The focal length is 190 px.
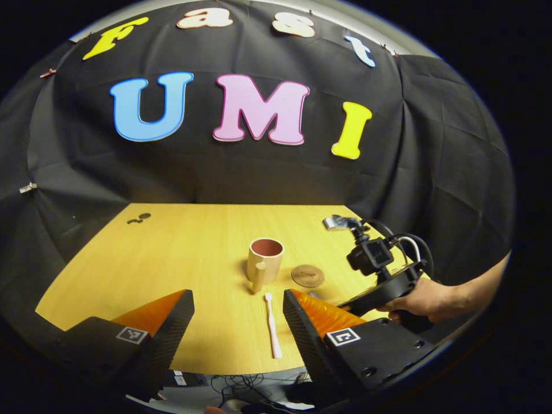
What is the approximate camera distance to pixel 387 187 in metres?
0.91

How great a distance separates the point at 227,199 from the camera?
78.1cm

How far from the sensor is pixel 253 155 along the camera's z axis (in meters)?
0.69

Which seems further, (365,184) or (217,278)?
(365,184)

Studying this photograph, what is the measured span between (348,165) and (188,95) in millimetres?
750

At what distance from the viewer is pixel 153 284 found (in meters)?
0.32

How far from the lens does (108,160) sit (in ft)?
1.63

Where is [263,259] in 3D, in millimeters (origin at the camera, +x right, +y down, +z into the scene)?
(-23, 121, 363)

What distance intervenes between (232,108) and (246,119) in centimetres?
7.1

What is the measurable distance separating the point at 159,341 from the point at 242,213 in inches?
27.09

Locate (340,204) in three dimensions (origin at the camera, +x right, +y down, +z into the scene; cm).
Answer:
(34.6, -1.7, 93.8)

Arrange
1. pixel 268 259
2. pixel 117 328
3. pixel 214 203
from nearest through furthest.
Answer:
1. pixel 117 328
2. pixel 268 259
3. pixel 214 203

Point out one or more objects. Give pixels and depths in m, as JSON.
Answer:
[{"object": "yellow wooden desktop", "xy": [172, 259], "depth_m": 0.417}, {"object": "pale toothbrush", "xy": [271, 325], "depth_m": 0.287}, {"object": "beige cup", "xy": [264, 259], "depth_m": 0.363}, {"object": "round cork coaster", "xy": [307, 275], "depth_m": 0.443}]

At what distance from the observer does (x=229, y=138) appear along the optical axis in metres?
0.63

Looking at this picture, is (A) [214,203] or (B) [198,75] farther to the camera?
(A) [214,203]

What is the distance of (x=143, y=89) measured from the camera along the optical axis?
1.299 feet

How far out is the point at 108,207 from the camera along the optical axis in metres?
0.58

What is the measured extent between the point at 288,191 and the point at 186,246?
511mm
